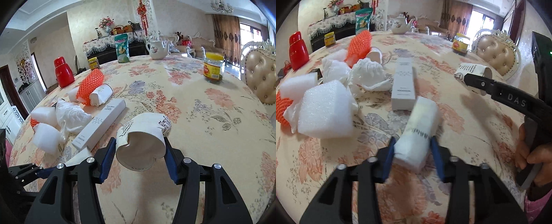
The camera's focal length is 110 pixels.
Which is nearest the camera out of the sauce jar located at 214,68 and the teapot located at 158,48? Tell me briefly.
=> The sauce jar sits closer.
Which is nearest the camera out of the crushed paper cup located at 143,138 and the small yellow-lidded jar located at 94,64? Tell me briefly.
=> The crushed paper cup sits closer.
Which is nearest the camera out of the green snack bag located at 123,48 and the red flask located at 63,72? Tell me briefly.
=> The red flask sits closer.
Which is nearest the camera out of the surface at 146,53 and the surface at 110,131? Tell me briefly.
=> The surface at 110,131 sits closer.
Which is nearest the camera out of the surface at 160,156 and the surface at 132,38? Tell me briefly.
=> The surface at 160,156 sits closer.
